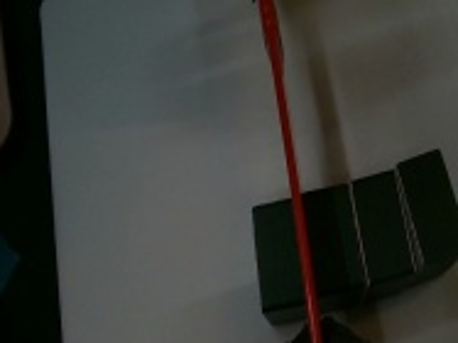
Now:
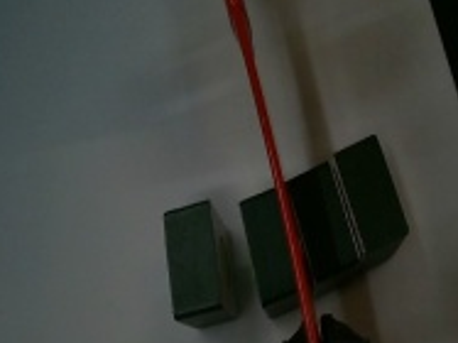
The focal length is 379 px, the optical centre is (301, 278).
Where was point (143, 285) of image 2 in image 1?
[222, 287]
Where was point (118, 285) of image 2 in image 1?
[198, 285]
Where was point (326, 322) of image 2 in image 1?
on the gripper
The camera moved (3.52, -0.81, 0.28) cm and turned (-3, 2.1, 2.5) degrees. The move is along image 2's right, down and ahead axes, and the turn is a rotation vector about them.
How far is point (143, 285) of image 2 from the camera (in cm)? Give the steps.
Match in image 1: (222, 287)
Lens distortion: small
Without the rotation = (222, 287) rotated by (3, -2.1, -2.5) degrees = (207, 271)
Disparity in x = 207 - 143 = 64 px
Pixels from centre = 207 - 301 = -94 px
Depth = (focal length * move right - pixels from centre * move ahead) / disparity = (379 * 3.52 - (-94) * 0.28) / 64 = (1334.08 - (-26.32)) / 64 = 1360.4 / 64 = 21.3 cm
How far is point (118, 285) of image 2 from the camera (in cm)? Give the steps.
Match in image 1: (198, 285)
Lens distortion: small
Without the rotation = (198, 285) rotated by (3, -2.1, -2.5) degrees = (183, 270)
Disparity in x = 183 - 118 = 65 px
Pixels from centre = 183 - 301 = -118 px
Depth = (focal length * move right - pixels from centre * move ahead) / disparity = (379 * 3.52 - (-118) * 0.28) / 65 = (1334.08 - (-33.04)) / 65 = 1367.12 / 65 = 21.0 cm
